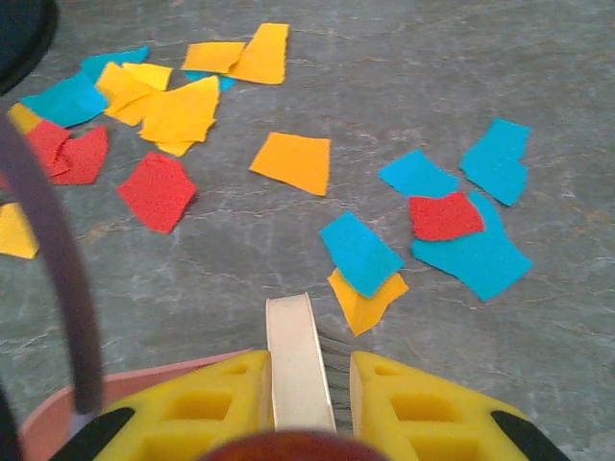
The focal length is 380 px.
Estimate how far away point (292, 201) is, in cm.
28.2
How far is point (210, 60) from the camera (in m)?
0.343
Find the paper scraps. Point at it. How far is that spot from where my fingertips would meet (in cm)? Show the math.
Where the fingertips would meet: at (312, 368), depth ≈ 9.3 cm
Paper scraps: at (291, 160), depth ≈ 29.5 cm
Ahead = object depth − fingertip depth = 29.5 − 9.3 = 20.2 cm
Right of the fingertips ≈ -1.6 cm
Down from the fingertips ≈ -8.7 cm
Straight-line distance = √(ahead² + right² + down²) = √(20.2² + (-1.6)² + (-8.7)²) = 22.1 cm
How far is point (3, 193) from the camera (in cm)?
29.7
